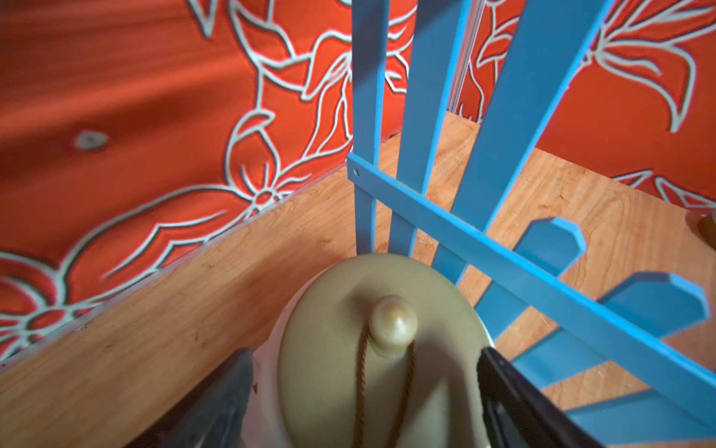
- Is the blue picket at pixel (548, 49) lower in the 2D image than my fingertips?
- No.
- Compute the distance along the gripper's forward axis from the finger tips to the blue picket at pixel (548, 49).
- 3.2 centimeters.
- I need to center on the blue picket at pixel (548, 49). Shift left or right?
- Right.
